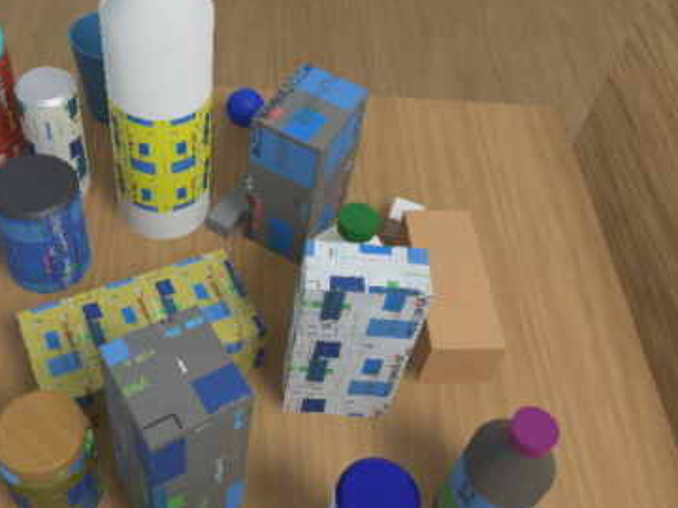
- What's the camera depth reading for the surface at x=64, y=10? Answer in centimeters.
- Approximately 195 cm
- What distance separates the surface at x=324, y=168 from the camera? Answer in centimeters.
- Approximately 67 cm
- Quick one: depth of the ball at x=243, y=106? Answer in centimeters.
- Approximately 83 cm
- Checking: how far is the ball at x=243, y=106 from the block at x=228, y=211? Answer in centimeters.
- Approximately 13 cm
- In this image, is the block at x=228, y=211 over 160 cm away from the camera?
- No
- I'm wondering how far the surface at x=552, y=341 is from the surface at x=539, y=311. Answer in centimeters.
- Approximately 3 cm
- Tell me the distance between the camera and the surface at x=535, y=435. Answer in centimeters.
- Approximately 51 cm
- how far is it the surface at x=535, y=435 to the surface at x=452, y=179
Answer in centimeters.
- Approximately 40 cm
